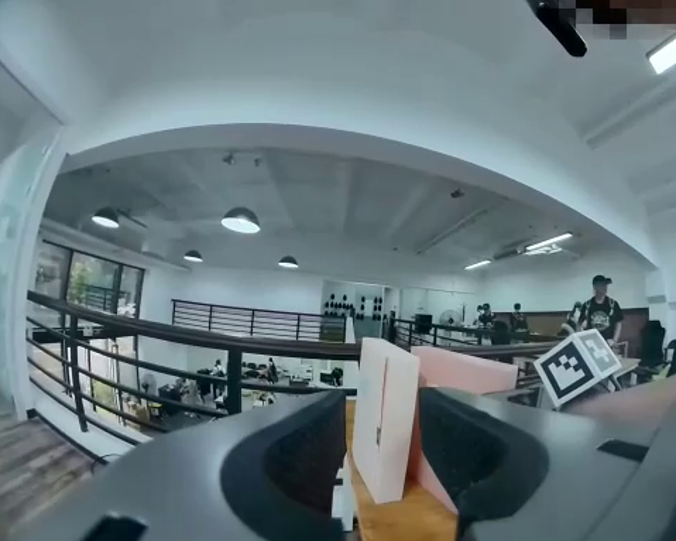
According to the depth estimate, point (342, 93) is 1.176m from the camera.
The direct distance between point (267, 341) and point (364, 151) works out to 1.203m.
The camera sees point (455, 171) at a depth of 1.229m.
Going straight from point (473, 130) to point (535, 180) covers 0.617m.
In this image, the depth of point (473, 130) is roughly 1.185m.
